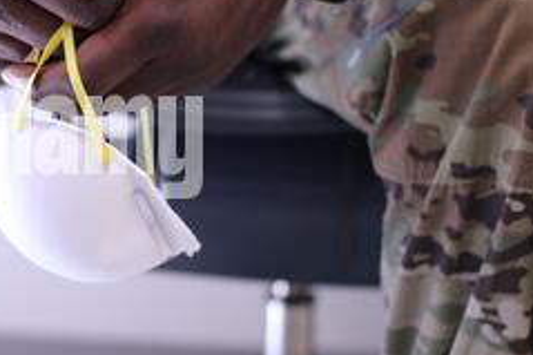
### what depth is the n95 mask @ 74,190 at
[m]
0.979

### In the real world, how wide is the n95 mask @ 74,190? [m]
0.109

